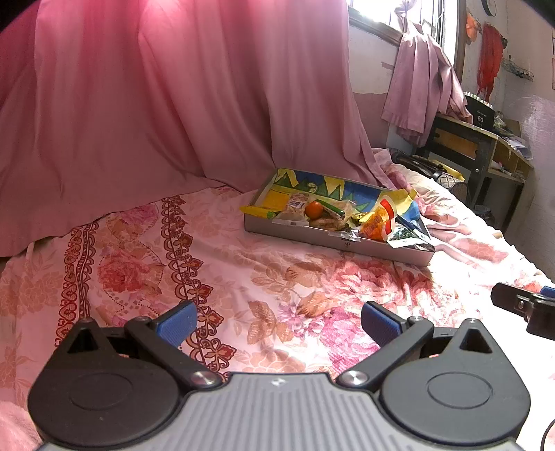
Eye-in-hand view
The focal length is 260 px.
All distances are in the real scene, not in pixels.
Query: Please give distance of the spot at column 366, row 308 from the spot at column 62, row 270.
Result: 413 mm.
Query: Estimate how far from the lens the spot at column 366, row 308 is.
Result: 131 mm.
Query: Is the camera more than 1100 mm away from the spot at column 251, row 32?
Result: No.
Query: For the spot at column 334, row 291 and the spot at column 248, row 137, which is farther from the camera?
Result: The spot at column 248, row 137.
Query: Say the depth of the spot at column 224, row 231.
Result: 450 mm.
